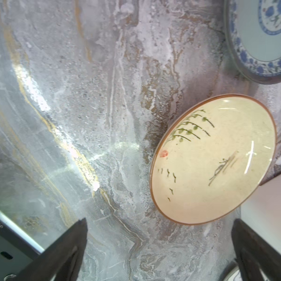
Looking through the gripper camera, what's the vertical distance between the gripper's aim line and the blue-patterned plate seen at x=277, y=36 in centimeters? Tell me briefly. Around 10 centimeters up, I think.
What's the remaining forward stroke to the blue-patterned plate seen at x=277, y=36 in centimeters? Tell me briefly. The blue-patterned plate seen at x=277, y=36: 15 centimeters.
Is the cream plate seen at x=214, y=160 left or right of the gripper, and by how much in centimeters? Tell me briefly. Looks like 8 centimeters right.
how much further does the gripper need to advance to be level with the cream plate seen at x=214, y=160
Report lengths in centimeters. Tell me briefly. Roughly 13 centimeters ahead of the tips.
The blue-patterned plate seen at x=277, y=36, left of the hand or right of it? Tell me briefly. From what I can see, right.
